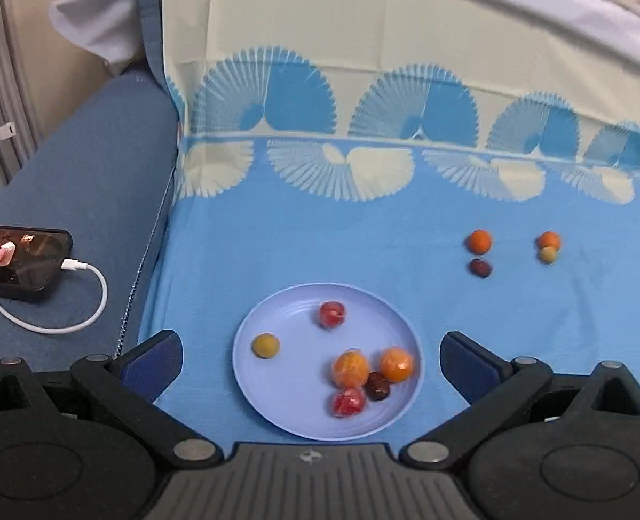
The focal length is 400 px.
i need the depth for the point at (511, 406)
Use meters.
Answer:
0.074 m.
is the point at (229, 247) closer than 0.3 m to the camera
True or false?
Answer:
False.
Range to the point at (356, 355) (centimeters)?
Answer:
38.7 cm.
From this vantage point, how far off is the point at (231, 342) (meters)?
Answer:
0.431 m.
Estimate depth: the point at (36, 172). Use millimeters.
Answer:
380 mm.
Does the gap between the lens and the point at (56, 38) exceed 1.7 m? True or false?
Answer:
False.
